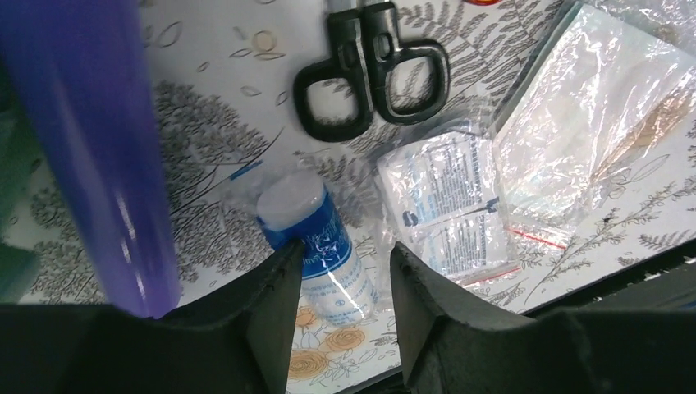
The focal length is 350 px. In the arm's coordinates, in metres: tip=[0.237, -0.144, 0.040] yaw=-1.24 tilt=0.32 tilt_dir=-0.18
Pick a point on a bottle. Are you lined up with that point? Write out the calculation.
Bottle: pixel (295, 209)
Going straight down, the gripper lands at: (344, 244)
Gap right in the picture ≈ -0.019 m
Gap up in the picture ≈ 0.018 m
Picture right, in the arm's axes = (cos(yaw), sin(yaw)) = (cos(-1.24), sin(-1.24)) = (0.325, -0.946)
Picture up, in the arm's axes = (-sin(yaw), cos(yaw)) = (0.946, 0.325)
Move = gap right × picture right + gap up × picture up = -0.019 × (0.325, -0.946) + 0.018 × (0.946, 0.325) = (0.011, 0.024) m
Goal = tip + move = (0.237, -0.144) + (0.011, 0.024) = (0.248, -0.120) m
Distance to move = √(0.011² + 0.024²) = 0.026 m
Lined up (within 0.02 m)? 0.026 ≥ 0.02, so no
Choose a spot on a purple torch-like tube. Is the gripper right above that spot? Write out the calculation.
Purple torch-like tube: pixel (70, 44)
Going straight down, the gripper lands at: (344, 244)
Gap right in the picture ≈ -0.071 m
Gap up in the picture ≈ 0.083 m
Picture right, in the arm's axes = (cos(yaw), sin(yaw)) = (cos(-1.24), sin(-1.24)) = (0.325, -0.946)
Picture up, in the arm's axes = (-sin(yaw), cos(yaw)) = (0.946, 0.325)
Move = gap right × picture right + gap up × picture up = -0.071 × (0.325, -0.946) + 0.083 × (0.946, 0.325) = (0.055, 0.094) m
Goal = tip + move = (0.237, -0.144) + (0.055, 0.094) = (0.292, -0.050) m
Distance to move = √(0.055² + 0.094²) = 0.109 m
Lined up (within 0.02 m)? 0.109 ≥ 0.02, so no
